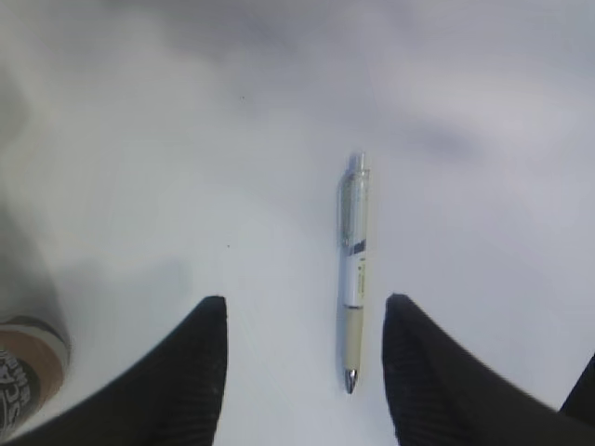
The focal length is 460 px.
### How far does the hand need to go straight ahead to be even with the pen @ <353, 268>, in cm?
14.1 cm

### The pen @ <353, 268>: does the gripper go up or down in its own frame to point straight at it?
Down

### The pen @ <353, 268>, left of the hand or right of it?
Right

